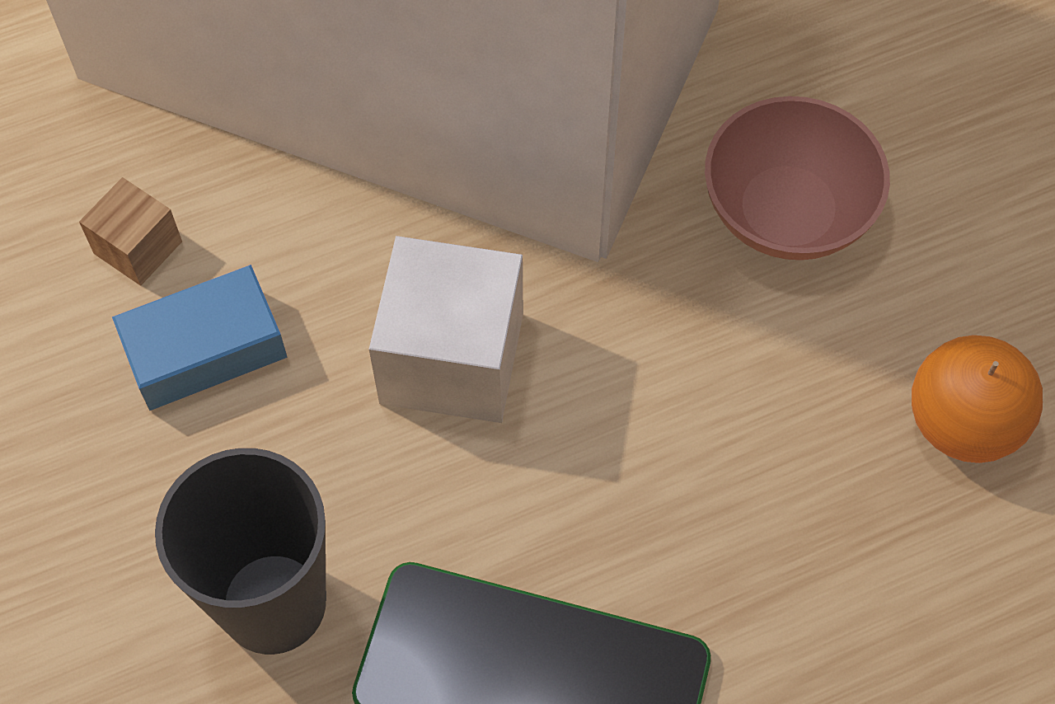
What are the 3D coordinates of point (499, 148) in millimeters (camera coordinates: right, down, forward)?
(-14, -98, 830)

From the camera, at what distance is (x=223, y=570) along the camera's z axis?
31.31 inches

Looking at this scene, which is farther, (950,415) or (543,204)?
(543,204)

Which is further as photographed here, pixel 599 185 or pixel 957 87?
pixel 957 87

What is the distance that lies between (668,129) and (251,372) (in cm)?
25.8

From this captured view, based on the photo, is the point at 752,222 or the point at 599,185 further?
the point at 752,222

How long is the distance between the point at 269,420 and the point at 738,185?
0.892 feet

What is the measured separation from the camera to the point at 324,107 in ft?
2.828

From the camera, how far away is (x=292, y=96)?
86.5cm

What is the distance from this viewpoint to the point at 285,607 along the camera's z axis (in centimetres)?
72.3

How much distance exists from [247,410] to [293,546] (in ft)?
0.281

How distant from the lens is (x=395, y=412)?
0.851 m

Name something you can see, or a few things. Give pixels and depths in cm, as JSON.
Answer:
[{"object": "block", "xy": [447, 329], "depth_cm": 80.2}]

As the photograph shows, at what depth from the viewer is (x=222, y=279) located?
0.852m

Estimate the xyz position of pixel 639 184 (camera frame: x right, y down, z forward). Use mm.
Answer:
(59, -89, 907)

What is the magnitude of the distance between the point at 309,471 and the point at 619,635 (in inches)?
6.74

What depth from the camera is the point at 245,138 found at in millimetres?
923

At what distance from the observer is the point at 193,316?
843mm
